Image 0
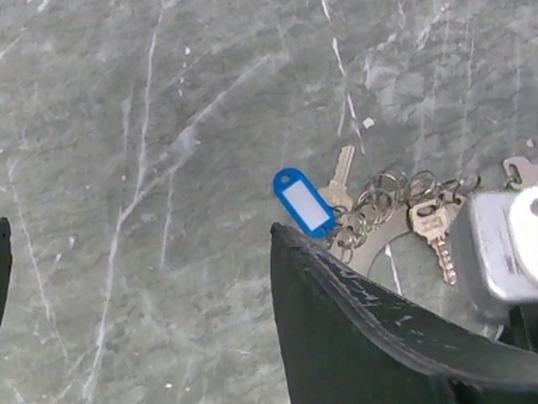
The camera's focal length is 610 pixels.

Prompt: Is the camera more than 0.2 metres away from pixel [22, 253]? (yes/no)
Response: Yes

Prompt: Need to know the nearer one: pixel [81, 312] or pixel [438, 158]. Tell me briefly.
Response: Pixel [81, 312], by the look of it.

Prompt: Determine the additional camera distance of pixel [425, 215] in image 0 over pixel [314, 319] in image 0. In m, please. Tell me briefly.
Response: Approximately 0.298 metres.

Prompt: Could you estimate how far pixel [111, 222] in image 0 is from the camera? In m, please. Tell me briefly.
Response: Somewhere near 0.361 metres.

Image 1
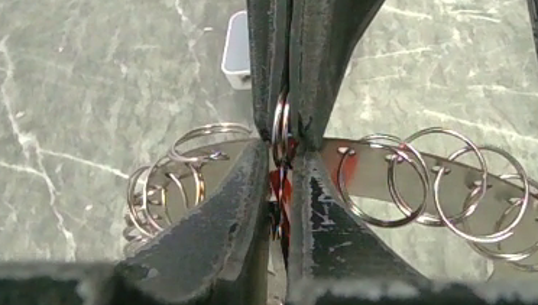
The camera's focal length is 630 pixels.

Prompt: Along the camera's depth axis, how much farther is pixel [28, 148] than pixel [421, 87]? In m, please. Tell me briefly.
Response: Looks like 0.089 metres.

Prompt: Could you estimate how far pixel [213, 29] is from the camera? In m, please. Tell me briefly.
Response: Roughly 0.568 metres from the viewpoint.

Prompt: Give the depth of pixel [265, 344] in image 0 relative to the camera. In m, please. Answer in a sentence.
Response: Its depth is about 0.370 metres.

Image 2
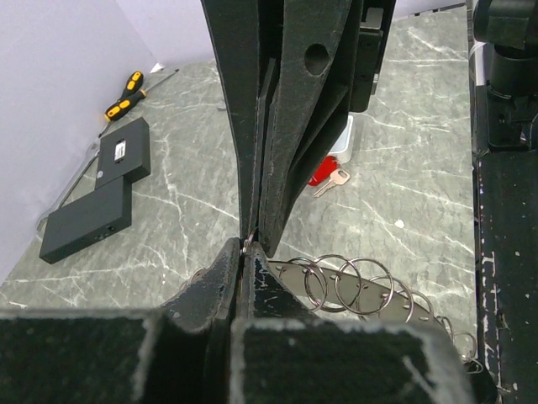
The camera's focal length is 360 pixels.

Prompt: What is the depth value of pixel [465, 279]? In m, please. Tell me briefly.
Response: Roughly 0.346 metres from the viewpoint.

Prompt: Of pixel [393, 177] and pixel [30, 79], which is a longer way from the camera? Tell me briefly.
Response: pixel [30, 79]

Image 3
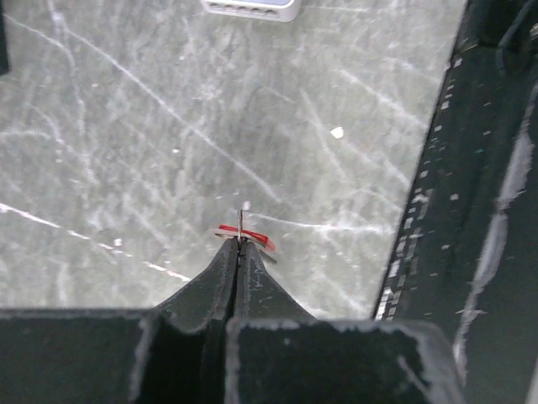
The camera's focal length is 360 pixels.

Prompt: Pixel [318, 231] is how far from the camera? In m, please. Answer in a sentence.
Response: It's roughly 0.324 metres from the lens.

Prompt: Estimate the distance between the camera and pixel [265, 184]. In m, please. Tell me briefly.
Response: 0.340 metres.

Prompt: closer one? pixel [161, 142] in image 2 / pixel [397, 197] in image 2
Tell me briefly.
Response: Should be pixel [397, 197] in image 2.

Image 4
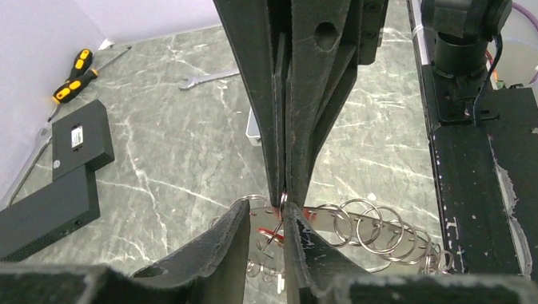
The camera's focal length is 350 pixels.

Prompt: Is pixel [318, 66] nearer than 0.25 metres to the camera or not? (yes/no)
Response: Yes

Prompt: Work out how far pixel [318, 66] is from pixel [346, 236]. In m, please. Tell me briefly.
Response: Somewhere around 0.307 metres.

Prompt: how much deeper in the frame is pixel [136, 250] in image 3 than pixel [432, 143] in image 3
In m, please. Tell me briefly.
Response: About 0.053 metres.

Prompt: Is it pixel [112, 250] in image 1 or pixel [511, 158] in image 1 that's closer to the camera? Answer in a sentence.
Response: That's pixel [511, 158] in image 1.

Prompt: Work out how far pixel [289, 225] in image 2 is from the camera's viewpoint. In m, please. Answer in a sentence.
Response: Pixel [289, 225] in image 2 sits about 0.460 metres away.

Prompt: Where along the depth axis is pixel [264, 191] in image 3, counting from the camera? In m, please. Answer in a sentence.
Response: The camera is 0.339 metres from pixel [264, 191] in image 3.

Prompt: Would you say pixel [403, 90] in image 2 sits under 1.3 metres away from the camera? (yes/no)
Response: Yes

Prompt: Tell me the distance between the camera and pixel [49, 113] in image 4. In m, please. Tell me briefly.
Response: Close to 0.735 metres.

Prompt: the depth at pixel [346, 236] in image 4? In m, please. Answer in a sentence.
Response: It's roughly 0.392 metres from the lens.

